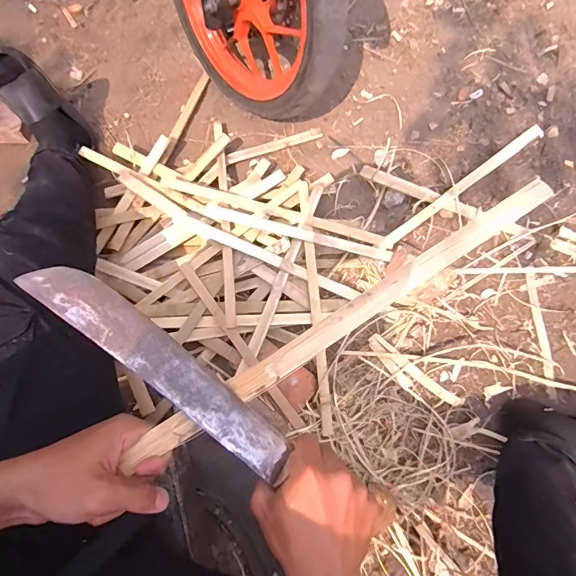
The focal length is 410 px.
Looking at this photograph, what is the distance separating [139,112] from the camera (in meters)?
1.026

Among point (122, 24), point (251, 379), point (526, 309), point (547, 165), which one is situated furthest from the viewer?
point (122, 24)

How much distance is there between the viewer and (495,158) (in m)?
0.918

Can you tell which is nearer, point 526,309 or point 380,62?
point 526,309

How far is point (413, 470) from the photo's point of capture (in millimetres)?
768

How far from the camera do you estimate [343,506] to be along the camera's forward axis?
1.091ft

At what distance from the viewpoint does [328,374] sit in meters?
0.792

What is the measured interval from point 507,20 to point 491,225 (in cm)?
97.5

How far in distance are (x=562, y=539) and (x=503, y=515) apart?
0.285 ft

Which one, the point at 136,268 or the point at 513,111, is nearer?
the point at 136,268

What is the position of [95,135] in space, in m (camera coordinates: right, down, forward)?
(-0.469, -0.372, 0.989)

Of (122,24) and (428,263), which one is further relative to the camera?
(122,24)

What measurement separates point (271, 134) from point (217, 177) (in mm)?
187

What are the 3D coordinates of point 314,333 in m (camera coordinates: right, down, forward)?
(0.025, 0.043, 0.378)

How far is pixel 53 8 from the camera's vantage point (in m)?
1.095

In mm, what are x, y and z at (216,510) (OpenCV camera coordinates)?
(-112, 347, 633)

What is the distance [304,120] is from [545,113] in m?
0.583

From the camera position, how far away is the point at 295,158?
0.971m

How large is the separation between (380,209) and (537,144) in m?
0.415

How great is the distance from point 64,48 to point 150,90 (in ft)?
0.871

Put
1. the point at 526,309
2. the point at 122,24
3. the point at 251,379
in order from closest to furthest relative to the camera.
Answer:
1. the point at 251,379
2. the point at 526,309
3. the point at 122,24

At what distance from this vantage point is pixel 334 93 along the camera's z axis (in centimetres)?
100.9

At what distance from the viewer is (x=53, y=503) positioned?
305 mm
